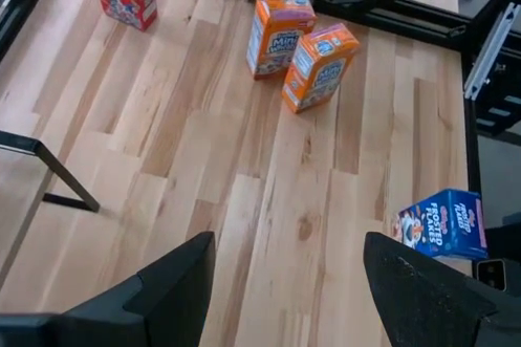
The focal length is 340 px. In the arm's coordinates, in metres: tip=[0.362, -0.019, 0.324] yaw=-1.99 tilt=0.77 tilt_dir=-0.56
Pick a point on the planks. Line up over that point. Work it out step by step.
Planks: at (287, 270)
Going straight down, the gripper lands at: (233, 315)
Offset right in the image ≈ 0.068 m
Offset up in the image ≈ 0.056 m
Image right, in the arm's axes = (cos(yaw), sin(yaw)) = (cos(-1.99), sin(-1.99)) = (-0.407, -0.913)
Image up, in the arm's axes = (-sin(yaw), cos(yaw)) = (0.913, -0.407)
Move = offset right × image right + offset up × image up = 0.068 × (-0.407, -0.913) + 0.056 × (0.913, -0.407) = (0.023, -0.085) m
Goal = tip + move = (0.362, -0.019) + (0.023, -0.085) = (0.385, -0.104) m
Length of the move = √(0.023² + (-0.085)²) = 0.088 m
Lined up before the move (within 0.02 m)? 0.088 ≥ 0.02, so no
